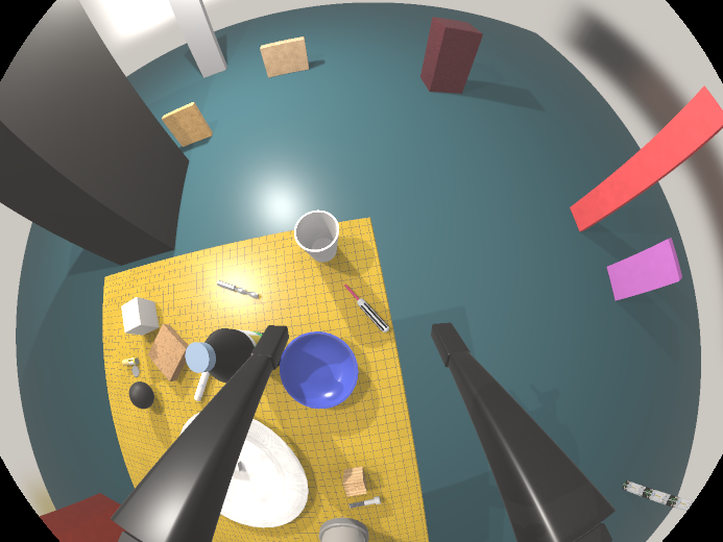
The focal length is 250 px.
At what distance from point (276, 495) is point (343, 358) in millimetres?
297

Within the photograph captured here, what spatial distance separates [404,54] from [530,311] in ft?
7.703

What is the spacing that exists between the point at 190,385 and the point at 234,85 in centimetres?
233.9

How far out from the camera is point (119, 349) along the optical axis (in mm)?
364

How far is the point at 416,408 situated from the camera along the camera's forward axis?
39.11 inches

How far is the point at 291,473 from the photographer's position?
31.3 centimetres

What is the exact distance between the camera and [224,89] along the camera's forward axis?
1.585 metres

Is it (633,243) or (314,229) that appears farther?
(633,243)

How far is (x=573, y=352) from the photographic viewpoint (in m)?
1.042

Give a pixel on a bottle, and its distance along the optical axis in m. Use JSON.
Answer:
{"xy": [222, 352], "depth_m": 0.223}

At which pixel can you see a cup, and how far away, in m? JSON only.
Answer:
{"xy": [317, 235], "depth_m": 0.418}

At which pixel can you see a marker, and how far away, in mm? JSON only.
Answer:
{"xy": [201, 386], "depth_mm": 348}

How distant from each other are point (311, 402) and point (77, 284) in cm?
234.4

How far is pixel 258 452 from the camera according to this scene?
32.8 centimetres

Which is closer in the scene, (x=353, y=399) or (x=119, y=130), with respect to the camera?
(x=353, y=399)

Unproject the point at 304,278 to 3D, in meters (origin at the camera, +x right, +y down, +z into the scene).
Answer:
(-0.096, 0.013, 0.415)

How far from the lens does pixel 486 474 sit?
87.9cm

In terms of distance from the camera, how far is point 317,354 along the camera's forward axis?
14.90 inches

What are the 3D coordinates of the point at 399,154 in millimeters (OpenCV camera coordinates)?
(218, -672, 1347)

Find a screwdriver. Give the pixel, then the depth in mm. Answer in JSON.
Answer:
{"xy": [369, 312], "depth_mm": 389}

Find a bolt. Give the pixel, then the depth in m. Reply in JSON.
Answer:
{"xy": [366, 502], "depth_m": 0.300}

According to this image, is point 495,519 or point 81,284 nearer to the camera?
point 495,519

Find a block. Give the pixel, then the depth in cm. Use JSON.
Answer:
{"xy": [355, 482], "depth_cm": 28.5}
